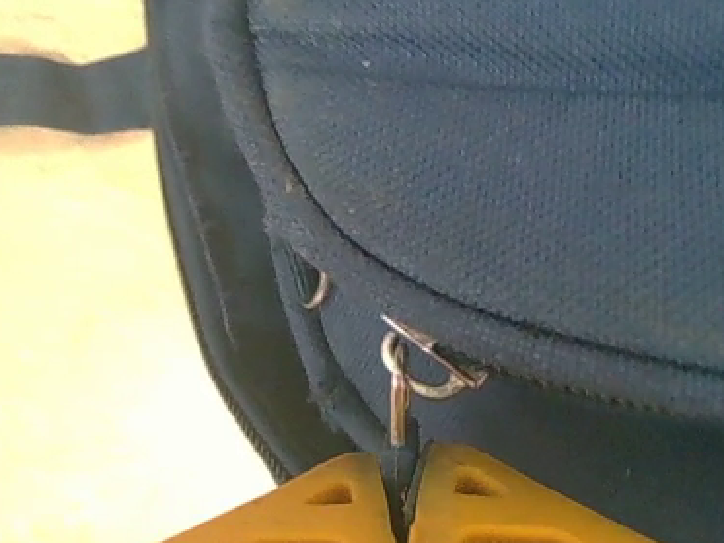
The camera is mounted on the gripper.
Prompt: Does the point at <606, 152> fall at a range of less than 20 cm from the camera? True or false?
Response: True

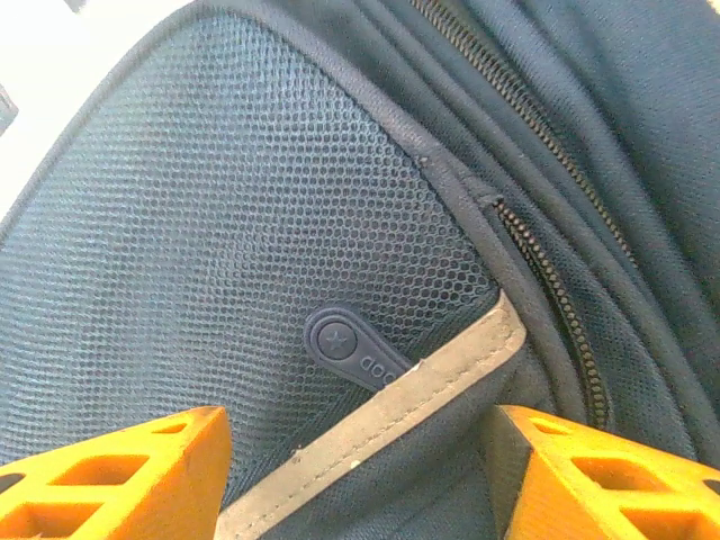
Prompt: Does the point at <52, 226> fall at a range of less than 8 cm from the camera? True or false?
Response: False

